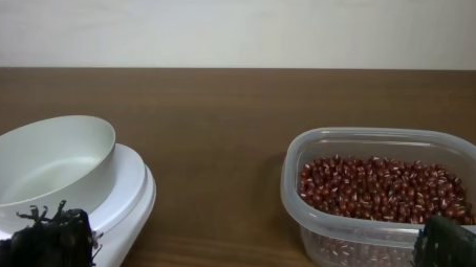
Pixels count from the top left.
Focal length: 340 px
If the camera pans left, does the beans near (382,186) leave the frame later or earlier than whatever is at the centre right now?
Earlier
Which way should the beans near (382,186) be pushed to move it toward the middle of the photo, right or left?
Left
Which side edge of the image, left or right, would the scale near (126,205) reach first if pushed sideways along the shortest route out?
Left
